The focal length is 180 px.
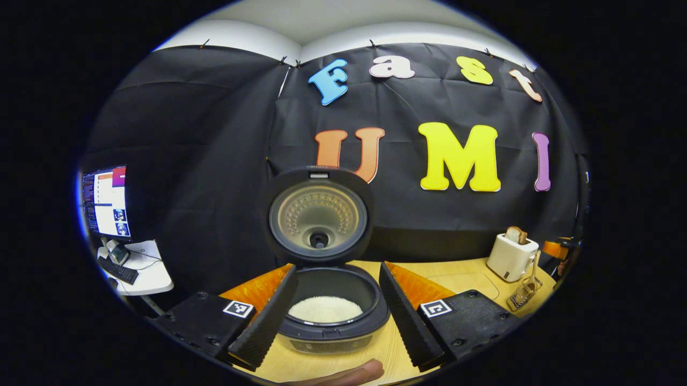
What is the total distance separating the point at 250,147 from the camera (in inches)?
27.73

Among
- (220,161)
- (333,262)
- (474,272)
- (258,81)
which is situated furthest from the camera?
(258,81)

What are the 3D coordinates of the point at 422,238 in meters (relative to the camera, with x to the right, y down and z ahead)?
(0.297, 0.184, 0.563)

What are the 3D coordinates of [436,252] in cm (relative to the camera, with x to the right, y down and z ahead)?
(36.7, 25.9, 56.1)

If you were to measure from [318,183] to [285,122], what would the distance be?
68.8 cm

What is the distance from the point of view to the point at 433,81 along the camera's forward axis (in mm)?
491

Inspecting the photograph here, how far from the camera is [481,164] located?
44.7 cm

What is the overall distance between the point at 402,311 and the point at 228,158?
32.37 inches

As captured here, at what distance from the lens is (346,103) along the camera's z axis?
68.7 centimetres

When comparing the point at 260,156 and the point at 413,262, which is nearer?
the point at 413,262

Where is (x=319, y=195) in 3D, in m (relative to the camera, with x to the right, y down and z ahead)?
(-0.040, 0.002, 0.286)

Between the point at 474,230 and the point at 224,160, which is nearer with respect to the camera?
the point at 474,230

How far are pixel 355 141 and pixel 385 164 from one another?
0.168 metres

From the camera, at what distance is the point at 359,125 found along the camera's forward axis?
2.170 feet

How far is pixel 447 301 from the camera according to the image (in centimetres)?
6.0

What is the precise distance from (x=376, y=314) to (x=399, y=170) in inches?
20.81

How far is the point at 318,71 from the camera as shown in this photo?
0.727 meters

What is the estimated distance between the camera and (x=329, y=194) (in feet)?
0.943

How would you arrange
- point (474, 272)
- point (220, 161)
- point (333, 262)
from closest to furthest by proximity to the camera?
point (333, 262)
point (474, 272)
point (220, 161)

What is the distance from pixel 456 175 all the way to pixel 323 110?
67.5 cm

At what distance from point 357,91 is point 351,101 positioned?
6.8cm

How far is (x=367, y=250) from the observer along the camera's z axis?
0.648 metres

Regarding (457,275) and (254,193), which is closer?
(457,275)
